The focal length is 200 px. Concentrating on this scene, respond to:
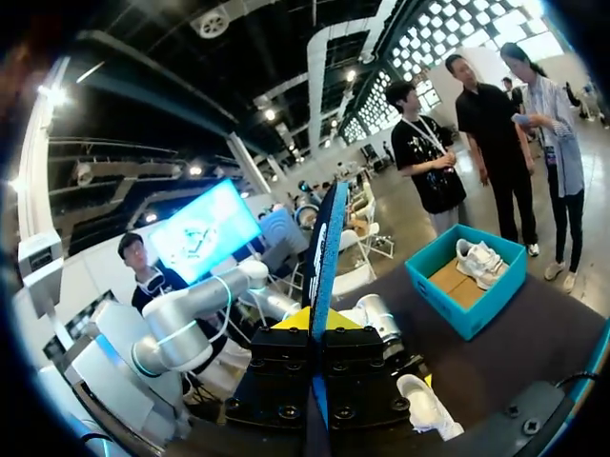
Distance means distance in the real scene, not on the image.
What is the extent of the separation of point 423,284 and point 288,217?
2.915 metres

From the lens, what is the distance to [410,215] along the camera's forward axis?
3351 mm

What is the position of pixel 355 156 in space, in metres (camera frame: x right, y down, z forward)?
(1.373, -2.917, 7.073)

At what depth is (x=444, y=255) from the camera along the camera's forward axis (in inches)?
28.29

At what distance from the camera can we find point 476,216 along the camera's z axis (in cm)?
203.7

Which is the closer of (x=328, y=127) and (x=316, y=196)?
(x=316, y=196)

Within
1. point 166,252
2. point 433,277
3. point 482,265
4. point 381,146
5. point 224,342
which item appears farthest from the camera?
point 381,146

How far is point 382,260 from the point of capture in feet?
8.773

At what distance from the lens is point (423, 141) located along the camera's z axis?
110.0 cm

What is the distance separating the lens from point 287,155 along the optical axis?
722.8 centimetres

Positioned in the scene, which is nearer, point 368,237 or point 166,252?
point 166,252

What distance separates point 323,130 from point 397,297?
755.8 centimetres

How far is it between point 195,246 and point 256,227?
64.0 cm

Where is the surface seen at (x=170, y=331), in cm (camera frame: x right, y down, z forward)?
(-32.0, 21.1, 30.6)

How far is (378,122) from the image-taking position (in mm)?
6408

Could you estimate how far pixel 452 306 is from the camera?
42.2cm

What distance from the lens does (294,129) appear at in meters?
6.872

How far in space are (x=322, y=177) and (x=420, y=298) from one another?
6.840 meters

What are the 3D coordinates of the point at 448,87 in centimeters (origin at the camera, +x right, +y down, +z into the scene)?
(337.4, -382.4, 331.2)

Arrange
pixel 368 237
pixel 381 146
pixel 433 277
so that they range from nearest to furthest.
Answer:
pixel 433 277
pixel 368 237
pixel 381 146

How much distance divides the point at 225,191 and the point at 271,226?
1578 mm

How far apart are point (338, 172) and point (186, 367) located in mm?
7376

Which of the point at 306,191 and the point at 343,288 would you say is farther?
the point at 306,191
